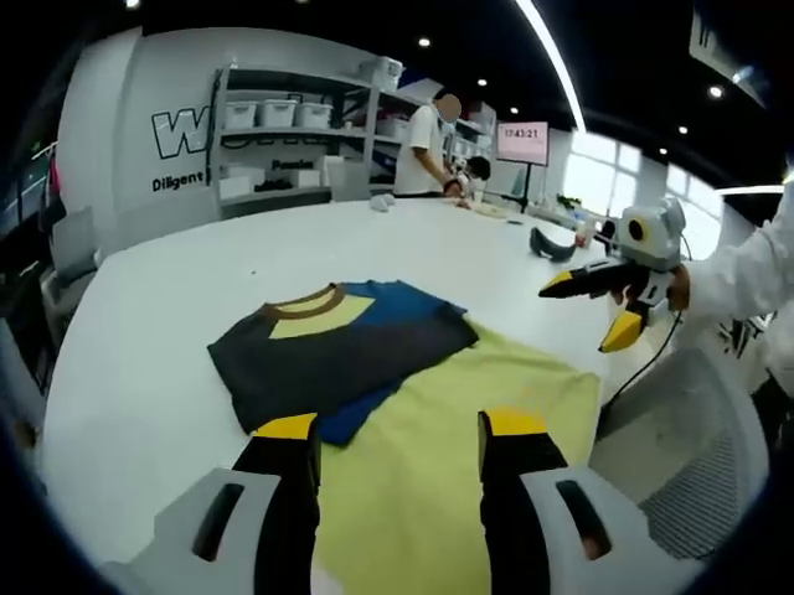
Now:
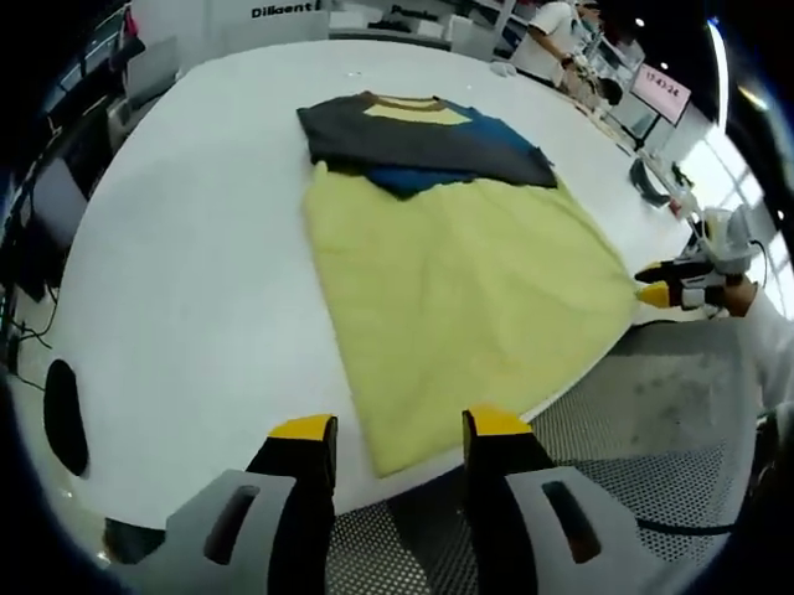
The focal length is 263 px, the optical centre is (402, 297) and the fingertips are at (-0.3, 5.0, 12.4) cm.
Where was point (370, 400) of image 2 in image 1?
out of view
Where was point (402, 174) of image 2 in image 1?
[333, 419]
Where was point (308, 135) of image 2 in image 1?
[227, 388]
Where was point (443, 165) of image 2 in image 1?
[366, 386]
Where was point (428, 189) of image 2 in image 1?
[363, 423]
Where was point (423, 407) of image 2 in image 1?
out of view
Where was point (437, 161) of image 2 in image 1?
[359, 384]
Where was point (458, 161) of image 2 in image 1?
[378, 372]
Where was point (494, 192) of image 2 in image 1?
[425, 387]
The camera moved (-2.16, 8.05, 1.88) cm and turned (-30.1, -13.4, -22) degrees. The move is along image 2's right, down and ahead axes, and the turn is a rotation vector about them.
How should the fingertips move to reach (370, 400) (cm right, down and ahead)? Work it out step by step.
Match in image 1: out of view, so can't triangulate
Estimated depth: about 14.0 cm
Right of the camera: about -1.8 cm
Down from the camera: about 5.8 cm
From the fingertips = (right, down, depth) - fingertips = (-1.8, 5.8, 14.0) - (-0.3, 5.0, 12.4) = (-1.5, 0.8, 1.6) cm
Between the fingers? no
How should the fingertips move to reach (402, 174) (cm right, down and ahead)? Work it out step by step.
Match in image 1: (333, 419)
Lens distortion: too large to triangulate
Estimated depth: about 22.1 cm
Right of the camera: about 0.0 cm
Down from the camera: about -11.2 cm
From the fingertips = (right, down, depth) - fingertips = (0.0, -11.2, 22.1) - (-0.3, 5.0, 12.4) = (0.3, -16.2, 9.7) cm
Between the fingers? no
